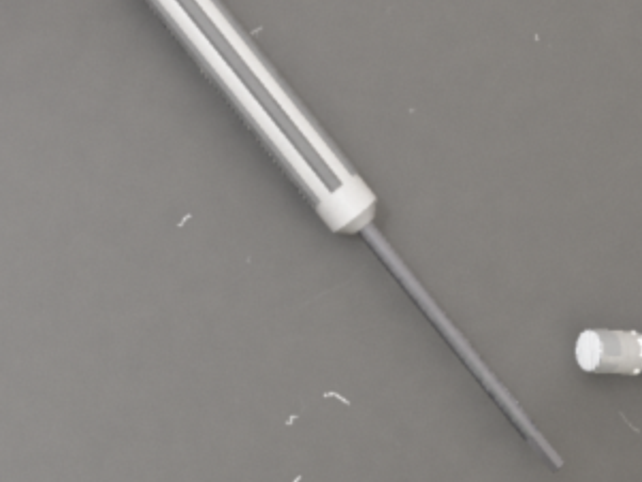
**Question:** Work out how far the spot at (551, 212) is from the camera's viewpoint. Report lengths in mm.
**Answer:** I'd estimate 235 mm.

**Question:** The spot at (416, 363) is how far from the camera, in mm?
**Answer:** It's 211 mm away.

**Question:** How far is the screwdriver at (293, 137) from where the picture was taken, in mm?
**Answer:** The camera is 198 mm from the screwdriver at (293, 137).

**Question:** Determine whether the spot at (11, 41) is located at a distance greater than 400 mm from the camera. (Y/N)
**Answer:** N

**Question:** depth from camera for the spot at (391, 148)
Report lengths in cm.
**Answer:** It's about 22.2 cm away.

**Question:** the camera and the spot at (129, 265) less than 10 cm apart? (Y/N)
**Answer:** N

